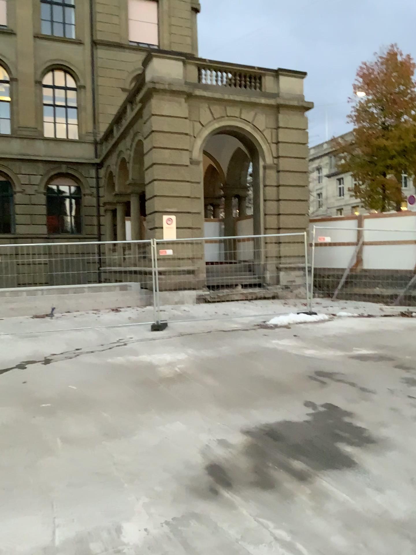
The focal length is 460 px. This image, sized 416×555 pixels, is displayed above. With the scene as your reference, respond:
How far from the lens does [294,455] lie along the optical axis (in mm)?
3449

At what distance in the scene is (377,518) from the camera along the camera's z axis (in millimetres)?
2611

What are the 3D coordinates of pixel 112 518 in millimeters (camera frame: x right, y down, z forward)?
(-558, 1457, 2721)

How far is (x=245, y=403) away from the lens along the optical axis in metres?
4.71

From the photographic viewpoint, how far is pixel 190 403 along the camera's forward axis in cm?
477

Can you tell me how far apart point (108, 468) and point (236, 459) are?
94 centimetres

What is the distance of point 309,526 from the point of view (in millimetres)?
2557

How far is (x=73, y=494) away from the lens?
3.02m

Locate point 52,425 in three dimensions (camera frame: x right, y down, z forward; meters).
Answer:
(-1.45, 1.43, 4.30)

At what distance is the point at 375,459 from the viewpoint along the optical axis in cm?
333

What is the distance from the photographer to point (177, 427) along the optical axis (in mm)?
4133

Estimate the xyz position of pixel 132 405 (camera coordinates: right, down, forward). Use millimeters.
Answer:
(-776, 1387, 4770)

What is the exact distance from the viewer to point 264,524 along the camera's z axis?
260cm

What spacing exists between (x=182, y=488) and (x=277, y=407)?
173cm
